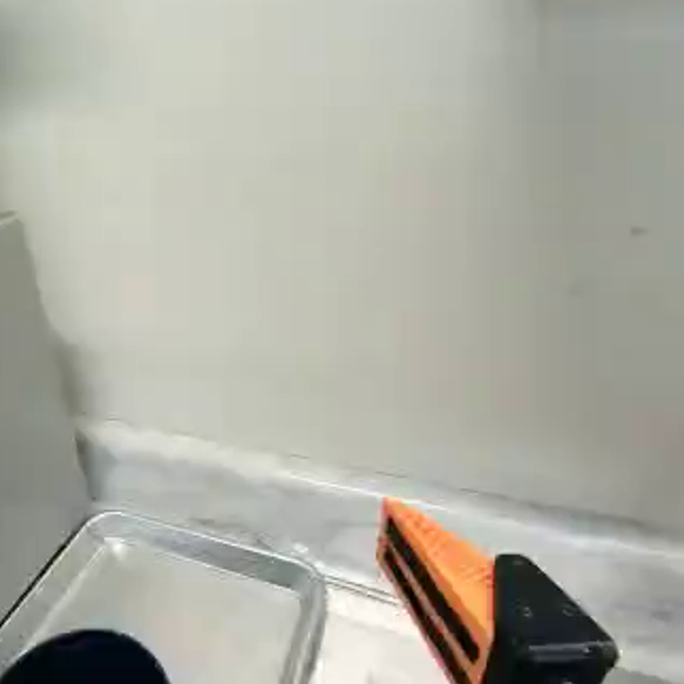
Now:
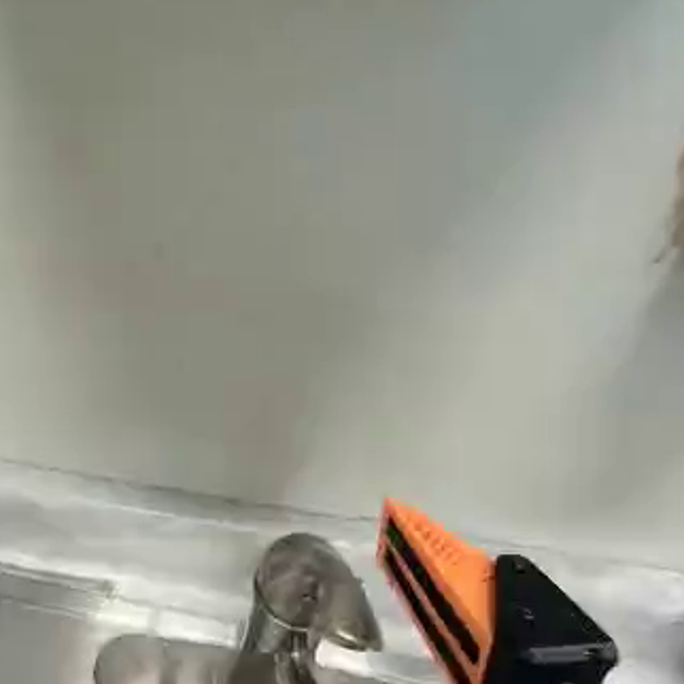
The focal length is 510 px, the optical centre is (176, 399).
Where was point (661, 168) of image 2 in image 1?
out of view
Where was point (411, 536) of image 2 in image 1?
on the gripper
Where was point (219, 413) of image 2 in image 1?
[648, 410]
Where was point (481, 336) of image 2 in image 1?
out of view
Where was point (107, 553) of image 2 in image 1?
hidden
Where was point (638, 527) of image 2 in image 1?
out of view
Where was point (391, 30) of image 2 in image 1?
out of view
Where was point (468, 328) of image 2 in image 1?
out of view
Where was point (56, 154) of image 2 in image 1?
[543, 137]
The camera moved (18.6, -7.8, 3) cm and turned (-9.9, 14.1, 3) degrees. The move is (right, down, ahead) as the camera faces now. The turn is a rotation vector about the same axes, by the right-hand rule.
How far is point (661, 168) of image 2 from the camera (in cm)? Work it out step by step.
Match in image 1: out of view, so can't triangulate
Depth ≈ 21.2 cm
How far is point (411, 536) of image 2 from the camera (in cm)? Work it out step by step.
Match in image 1: it moves with the camera, so can't triangulate
Depth ≈ 15.7 cm
